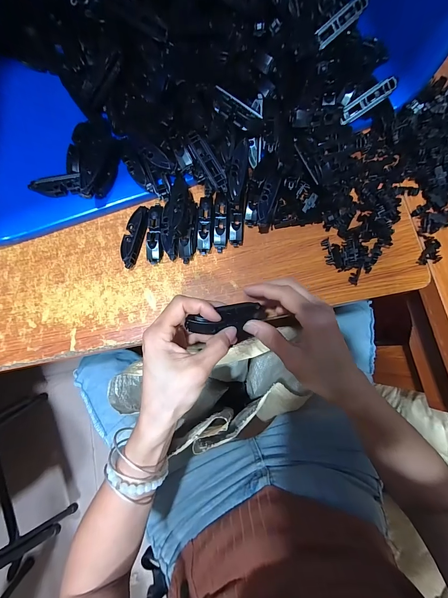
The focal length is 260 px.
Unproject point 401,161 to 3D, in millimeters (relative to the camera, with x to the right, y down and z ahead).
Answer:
(240, -185, 356)

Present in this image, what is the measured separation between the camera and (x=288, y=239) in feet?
1.130

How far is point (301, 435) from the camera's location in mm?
424

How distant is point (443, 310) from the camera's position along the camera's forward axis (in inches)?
13.32

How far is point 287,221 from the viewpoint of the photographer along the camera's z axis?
34.6cm

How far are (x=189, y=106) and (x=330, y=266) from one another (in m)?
0.251

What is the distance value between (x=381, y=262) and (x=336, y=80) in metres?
0.235

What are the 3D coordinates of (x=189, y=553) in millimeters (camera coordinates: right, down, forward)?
(-42, 310, 321)

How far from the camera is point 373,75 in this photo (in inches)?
13.98

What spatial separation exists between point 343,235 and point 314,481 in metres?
0.326

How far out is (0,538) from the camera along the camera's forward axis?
1.866 ft

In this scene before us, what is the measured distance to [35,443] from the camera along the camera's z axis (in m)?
0.799

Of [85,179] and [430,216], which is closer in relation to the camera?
[85,179]

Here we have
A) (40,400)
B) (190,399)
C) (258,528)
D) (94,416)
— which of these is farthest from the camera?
(40,400)

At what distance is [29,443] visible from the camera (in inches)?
30.36

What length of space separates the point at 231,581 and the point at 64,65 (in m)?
0.643

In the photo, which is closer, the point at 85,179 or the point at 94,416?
the point at 85,179

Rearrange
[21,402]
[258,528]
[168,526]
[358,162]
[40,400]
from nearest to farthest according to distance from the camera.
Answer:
[258,528], [358,162], [168,526], [21,402], [40,400]

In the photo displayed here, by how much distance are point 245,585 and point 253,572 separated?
1.2cm

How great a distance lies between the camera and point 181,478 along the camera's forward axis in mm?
392

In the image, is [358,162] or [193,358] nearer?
[193,358]

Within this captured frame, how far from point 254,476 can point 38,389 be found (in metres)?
0.848

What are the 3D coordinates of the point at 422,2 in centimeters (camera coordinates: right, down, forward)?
(21.7, -32.3, 28.7)
